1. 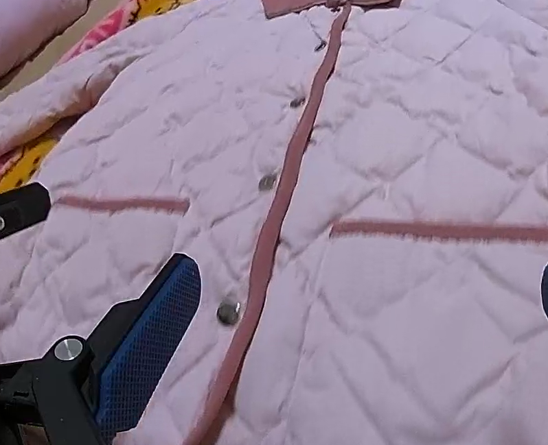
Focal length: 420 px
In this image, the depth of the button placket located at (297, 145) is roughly 31 cm.
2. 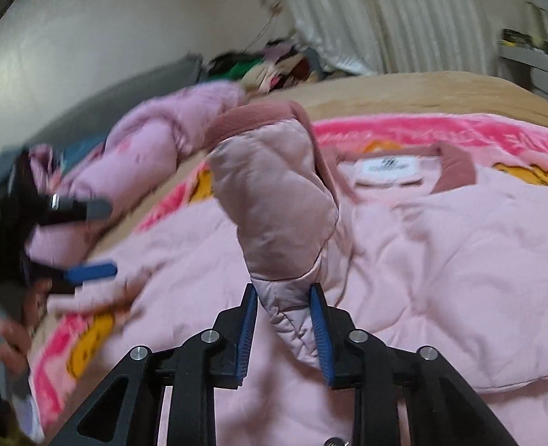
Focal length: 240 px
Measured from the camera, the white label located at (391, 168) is 28 cm away.
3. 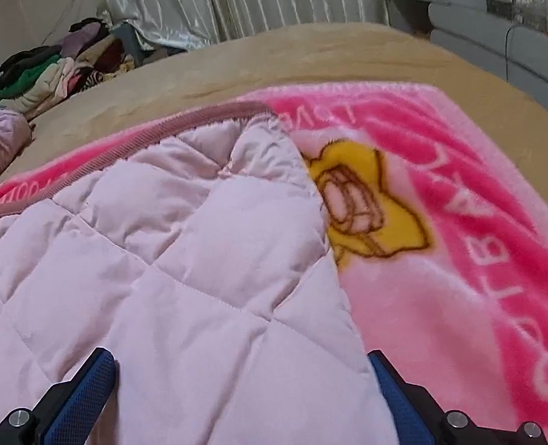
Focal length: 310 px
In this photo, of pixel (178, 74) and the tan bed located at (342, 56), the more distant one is pixel (178, 74).
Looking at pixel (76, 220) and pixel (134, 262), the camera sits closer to pixel (134, 262).
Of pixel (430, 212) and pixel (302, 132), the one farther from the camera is pixel (302, 132).
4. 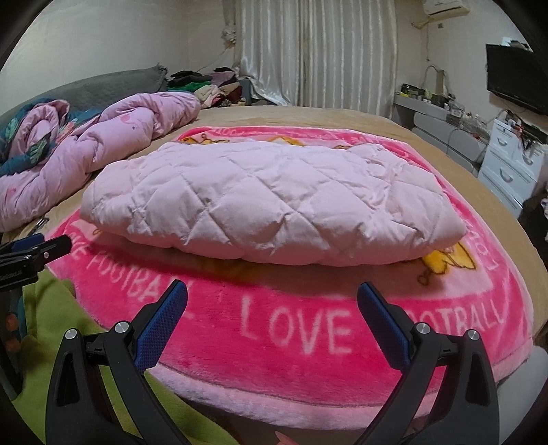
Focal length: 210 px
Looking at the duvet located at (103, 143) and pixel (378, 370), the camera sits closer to pixel (378, 370).
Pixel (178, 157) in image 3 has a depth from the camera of 17 cm.
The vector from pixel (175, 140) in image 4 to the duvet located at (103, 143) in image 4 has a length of 34 cm.
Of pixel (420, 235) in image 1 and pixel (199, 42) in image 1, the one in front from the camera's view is pixel (420, 235) in image 1.
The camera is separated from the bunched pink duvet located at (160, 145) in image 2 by 71 cm.
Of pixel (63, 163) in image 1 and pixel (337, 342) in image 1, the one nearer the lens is pixel (337, 342) in image 1.
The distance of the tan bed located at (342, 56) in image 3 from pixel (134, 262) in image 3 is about 74 cm.
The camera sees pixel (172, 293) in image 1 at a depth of 10 cm.
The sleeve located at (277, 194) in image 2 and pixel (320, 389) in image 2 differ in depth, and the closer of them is the sleeve located at (277, 194) in image 2.
